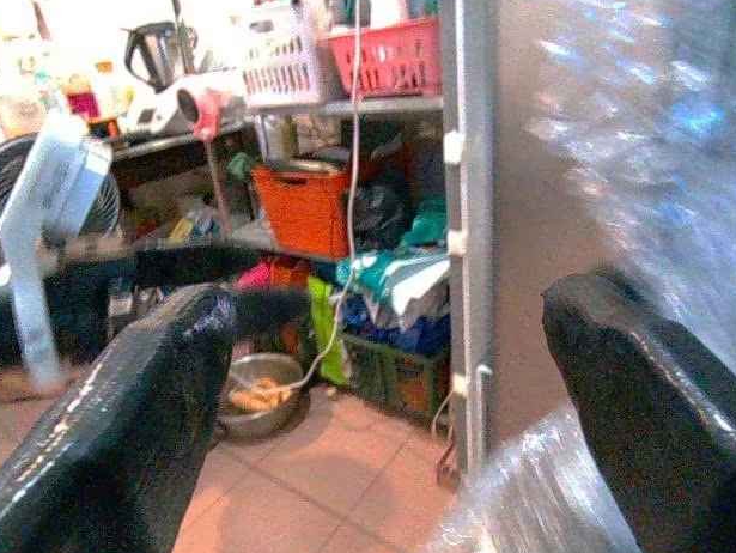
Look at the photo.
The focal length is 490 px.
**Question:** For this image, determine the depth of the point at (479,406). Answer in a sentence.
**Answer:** The point at (479,406) lies at roughly 33.1 in from the camera.

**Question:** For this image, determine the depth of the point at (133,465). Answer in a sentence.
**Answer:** The point at (133,465) lies at roughly 2.4 in from the camera.

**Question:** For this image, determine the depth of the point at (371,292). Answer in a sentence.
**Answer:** The point at (371,292) lies at roughly 40.0 in from the camera.

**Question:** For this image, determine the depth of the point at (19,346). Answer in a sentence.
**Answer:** The point at (19,346) lies at roughly 7.4 in from the camera.

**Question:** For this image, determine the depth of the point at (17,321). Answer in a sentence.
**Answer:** The point at (17,321) lies at roughly 7.2 in from the camera.

